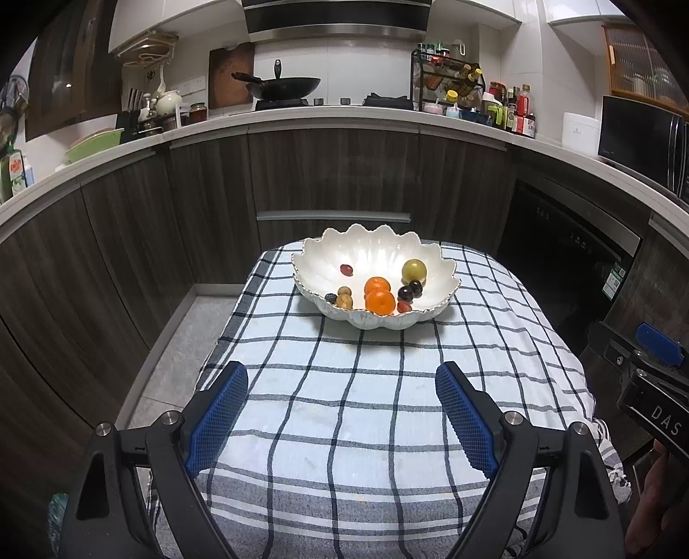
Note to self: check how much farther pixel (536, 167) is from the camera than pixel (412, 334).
0.234m
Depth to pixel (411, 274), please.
0.460m
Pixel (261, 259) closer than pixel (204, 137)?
yes
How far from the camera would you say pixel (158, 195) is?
0.790m
